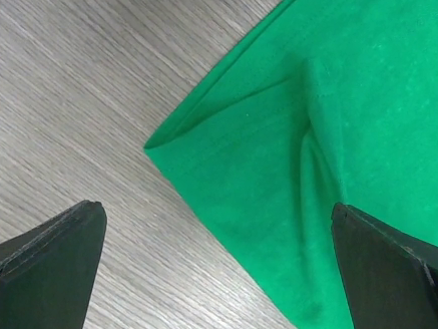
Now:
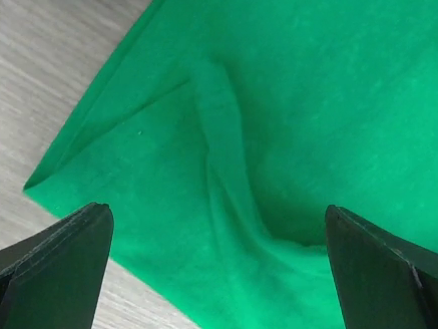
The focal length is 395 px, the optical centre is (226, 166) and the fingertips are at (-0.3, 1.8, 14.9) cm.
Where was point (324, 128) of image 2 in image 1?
[385, 132]
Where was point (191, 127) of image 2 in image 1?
[287, 116]
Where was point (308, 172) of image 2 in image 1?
[370, 166]
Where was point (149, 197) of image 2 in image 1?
[245, 171]
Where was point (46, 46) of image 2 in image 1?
[181, 34]
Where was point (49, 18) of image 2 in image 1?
[188, 12]
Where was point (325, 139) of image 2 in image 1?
[385, 141]
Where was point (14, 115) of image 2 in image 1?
[142, 87]
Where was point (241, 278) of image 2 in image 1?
[317, 248]
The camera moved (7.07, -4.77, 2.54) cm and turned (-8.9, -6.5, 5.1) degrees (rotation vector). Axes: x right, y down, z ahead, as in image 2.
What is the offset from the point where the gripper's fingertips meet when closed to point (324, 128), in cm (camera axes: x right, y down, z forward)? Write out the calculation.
Match in image 1: (385, 132)
Lens distortion: small
Corrected for the turn = (385, 132) rotated by (8.9, 6.5, -5.1) degrees = (439, 48)
Disparity in x = 439 − 324 = 115 px
Pixels from centre = 439 − 226 = 213 px
Depth = (focal length × move right − pixels from centre × move ahead) / disparity = (395 × 7.07 − 213 × 2.54) / 115 = (2792.65 − 541.02) / 115 = 2251.63 / 115 = 19.6 cm
Right of the camera = (x − centre x) × depth / focal length = (324 − 226) × 19.6 / 395 = 4.9 cm
Down from the camera = (y − centre y) × depth / focal length = (128 − 166) × 19.6 / 395 = -1.9 cm
From the fingertips = (right, down, depth) − fingertips = (4.9, -1.9, 19.6) − (-0.3, 1.8, 14.9) = (5.2, -3.7, 4.7) cm
Would the fingertips close on that exact spot? no
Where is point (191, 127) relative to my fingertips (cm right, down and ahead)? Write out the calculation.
Match in image 1: (287, 116)
Lens distortion: small
Corrected for the turn = (287, 116) rotated by (8.9, 6.5, -5.1) degrees = (329, 42)
Disparity in x = 329 − 191 = 138 px
Pixels from centre = 329 − 226 = 103 px
Depth = (focal length × move right − pixels from centre × move ahead) / disparity = (395 × 7.07 − 103 × 2.54) / 138 = (2792.65 − 261.62) / 138 = 2531.03 / 138 = 18.3 cm
Right of the camera = (x − centre x) × depth / focal length = (191 − 226) × 18.3 / 395 = -1.6 cm
Down from the camera = (y − centre y) × depth / focal length = (127 − 166) × 18.3 / 395 = -1.8 cm
From the fingertips = (right, down, depth) − fingertips = (-1.6, -1.8, 18.3) − (-0.3, 1.8, 14.9) = (-1.3, -3.6, 3.4) cm
Would the fingertips close on that exact spot? no
